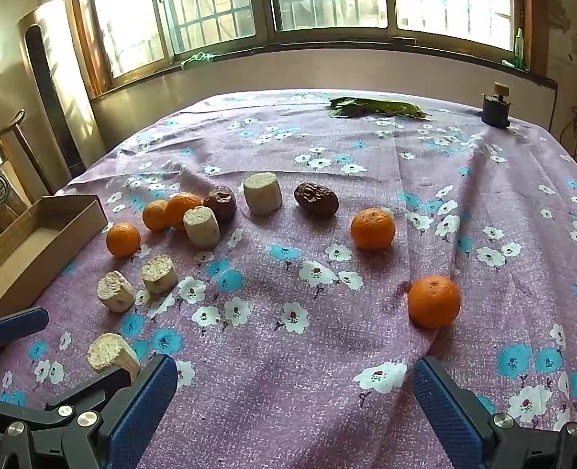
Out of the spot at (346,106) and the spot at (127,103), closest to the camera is the spot at (346,106).
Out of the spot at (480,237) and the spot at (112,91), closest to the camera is the spot at (480,237).
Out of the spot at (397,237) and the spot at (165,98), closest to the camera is the spot at (397,237).
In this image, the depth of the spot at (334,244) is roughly 23.1 cm.
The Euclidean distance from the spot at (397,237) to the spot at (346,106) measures 35.4 cm.
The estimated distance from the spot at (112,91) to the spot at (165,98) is 50.1 cm.
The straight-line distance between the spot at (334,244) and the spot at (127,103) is 201.2 cm.
